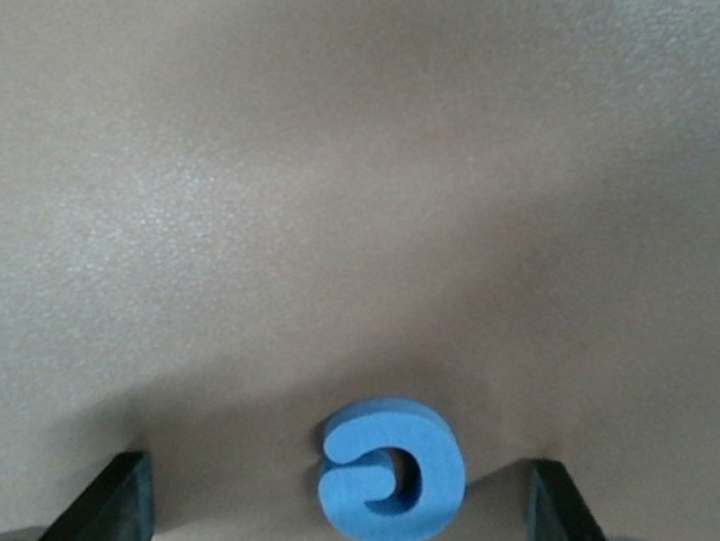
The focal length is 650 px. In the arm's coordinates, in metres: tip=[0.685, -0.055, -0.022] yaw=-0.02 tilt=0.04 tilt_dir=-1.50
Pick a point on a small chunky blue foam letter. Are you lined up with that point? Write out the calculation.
Small chunky blue foam letter: pixel (379, 510)
Spot straight below the gripper: (341, 490)
Gap right in the image ≈ 0.010 m
Gap up in the image ≈ 0.007 m (as if seen from straight overhead; perspective puts the point's pixel below the landing spot)
Image right, in the arm's axes = (cos(yaw), sin(yaw)) = (cos(-0.02), sin(-0.02)) = (1.000, -0.020)
Image up, in the arm's axes = (-sin(yaw), cos(yaw)) = (0.020, 1.000)
Move = gap right × image right + gap up × image up = 0.010 × (1.000, -0.020) + 0.007 × (0.020, 1.000) = (0.010, 0.007) m
New position = tip + move = (0.685, -0.055) + (0.010, 0.007) = (0.695, -0.048) m
Distance to move = √(0.010² + 0.007²) = 0.012 m
Lined up (within 0.02 m)? 0.012 < 0.02, so yes
